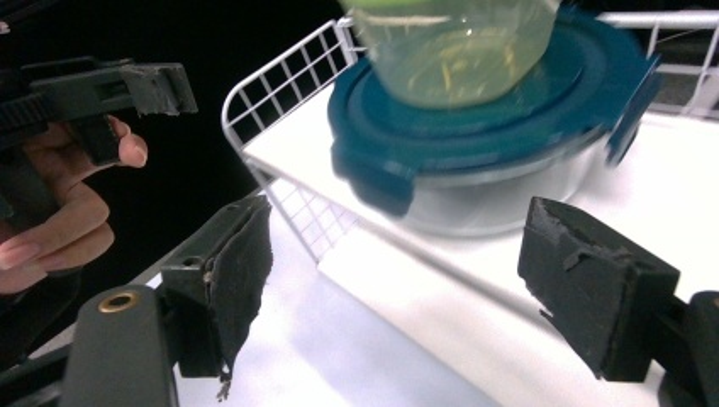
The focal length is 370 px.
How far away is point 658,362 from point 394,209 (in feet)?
0.36

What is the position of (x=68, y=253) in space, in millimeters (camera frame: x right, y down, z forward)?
(-178, 31, 224)

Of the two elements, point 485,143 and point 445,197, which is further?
point 445,197

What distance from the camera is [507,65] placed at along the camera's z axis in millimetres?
161

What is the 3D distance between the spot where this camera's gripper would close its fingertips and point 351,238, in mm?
370

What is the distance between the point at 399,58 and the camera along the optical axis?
0.551 ft

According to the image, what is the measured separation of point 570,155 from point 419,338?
0.27 m

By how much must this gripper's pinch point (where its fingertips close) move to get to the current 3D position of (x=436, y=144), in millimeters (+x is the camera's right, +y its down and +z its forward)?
(24, -31, 43)

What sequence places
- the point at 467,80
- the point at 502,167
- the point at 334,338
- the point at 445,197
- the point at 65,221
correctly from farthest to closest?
the point at 334,338 → the point at 65,221 → the point at 445,197 → the point at 467,80 → the point at 502,167

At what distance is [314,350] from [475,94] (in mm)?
332

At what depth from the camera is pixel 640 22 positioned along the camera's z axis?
0.20 m

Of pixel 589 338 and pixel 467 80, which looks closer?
pixel 589 338

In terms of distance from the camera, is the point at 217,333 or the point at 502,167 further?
the point at 502,167

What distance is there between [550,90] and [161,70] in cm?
18.7

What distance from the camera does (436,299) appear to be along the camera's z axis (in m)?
0.38

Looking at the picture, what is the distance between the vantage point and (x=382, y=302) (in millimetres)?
401

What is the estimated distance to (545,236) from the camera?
0.290 feet

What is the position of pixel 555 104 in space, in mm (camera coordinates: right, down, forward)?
(82, -41, 153)

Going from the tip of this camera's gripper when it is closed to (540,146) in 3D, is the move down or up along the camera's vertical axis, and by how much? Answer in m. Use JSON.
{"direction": "up", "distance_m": 0.028}

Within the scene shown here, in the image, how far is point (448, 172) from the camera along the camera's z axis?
0.476 feet

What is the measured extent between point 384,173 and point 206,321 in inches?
4.05

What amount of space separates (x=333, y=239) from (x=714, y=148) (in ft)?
1.29

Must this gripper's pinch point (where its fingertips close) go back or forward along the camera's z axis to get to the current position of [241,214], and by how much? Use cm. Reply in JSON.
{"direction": "back", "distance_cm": 2.6}

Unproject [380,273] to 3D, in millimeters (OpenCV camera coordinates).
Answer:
(25, 82, 428)

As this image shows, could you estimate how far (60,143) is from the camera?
8.92 inches

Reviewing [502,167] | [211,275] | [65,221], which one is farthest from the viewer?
[65,221]

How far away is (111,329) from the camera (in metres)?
0.06
